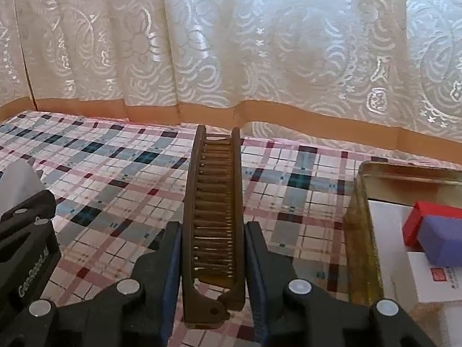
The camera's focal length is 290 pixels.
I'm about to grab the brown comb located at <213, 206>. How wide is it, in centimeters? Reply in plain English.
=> To fit around the brown comb located at <213, 206>, the fingers should spread 2.4 centimeters.
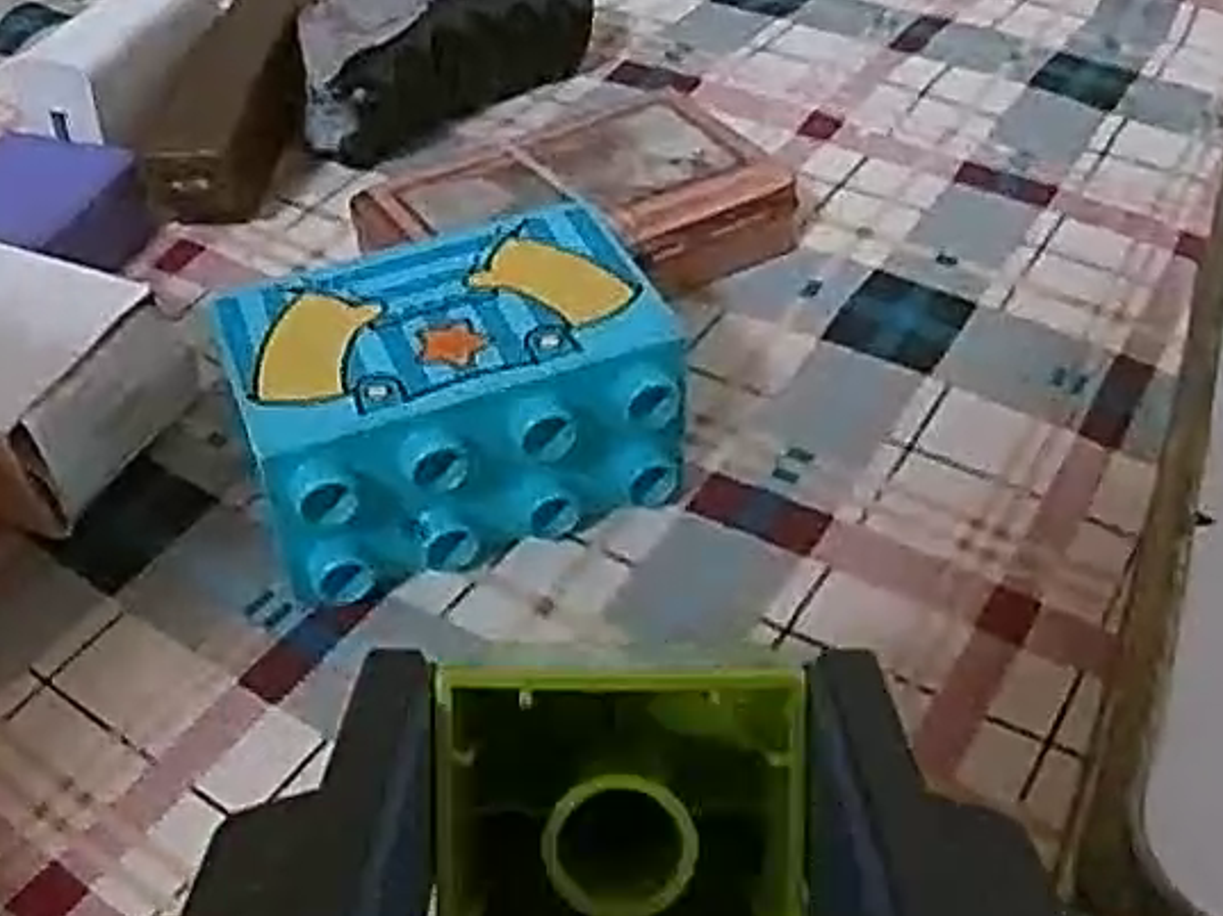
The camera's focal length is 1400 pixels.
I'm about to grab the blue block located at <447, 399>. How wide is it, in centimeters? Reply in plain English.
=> To fit around the blue block located at <447, 399>, the fingers should spread 6.2 centimeters.
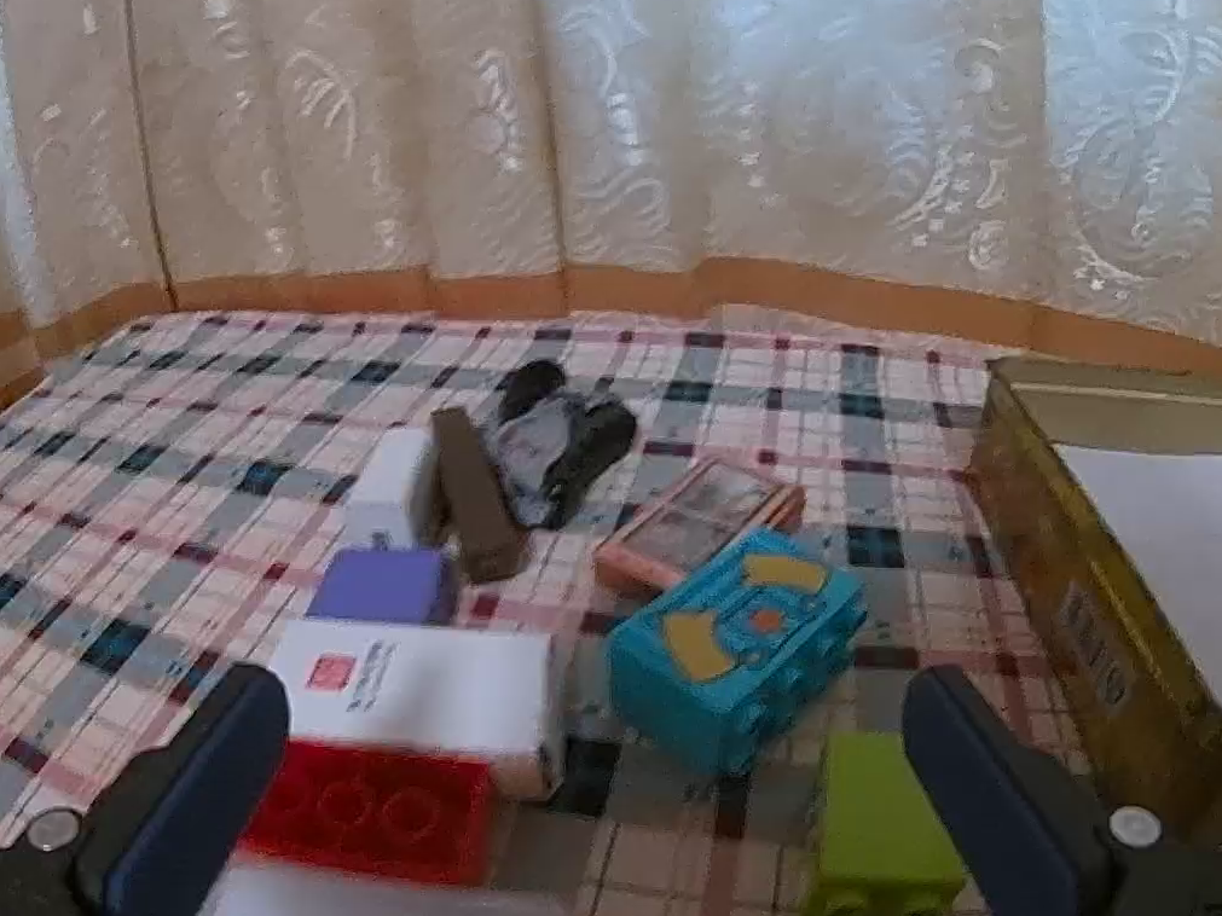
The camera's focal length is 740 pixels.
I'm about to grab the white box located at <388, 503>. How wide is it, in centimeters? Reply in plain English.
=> To fit around the white box located at <388, 503>, the fingers should spread 2.6 centimeters.
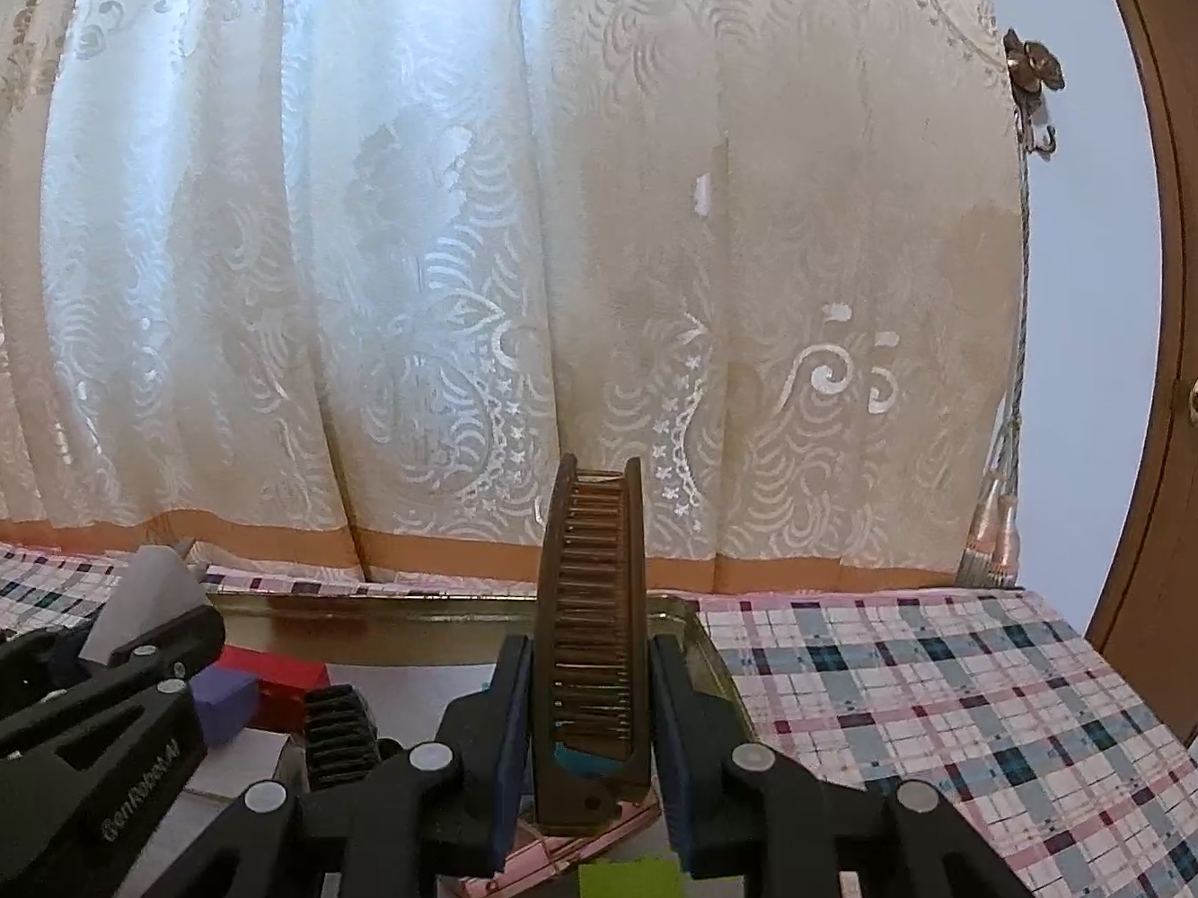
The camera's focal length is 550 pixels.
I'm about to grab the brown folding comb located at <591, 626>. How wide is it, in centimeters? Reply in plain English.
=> To fit around the brown folding comb located at <591, 626>, the fingers should spread 2.4 centimeters.
